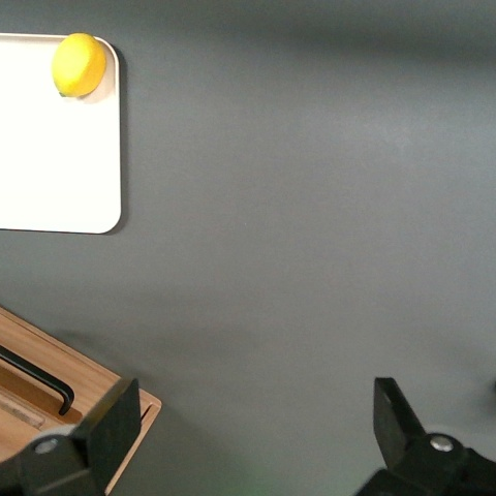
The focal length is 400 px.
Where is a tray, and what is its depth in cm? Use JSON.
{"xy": [32, 155], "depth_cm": 55.2}
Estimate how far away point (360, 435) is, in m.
0.618
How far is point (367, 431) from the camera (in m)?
0.617
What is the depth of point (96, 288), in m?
0.584
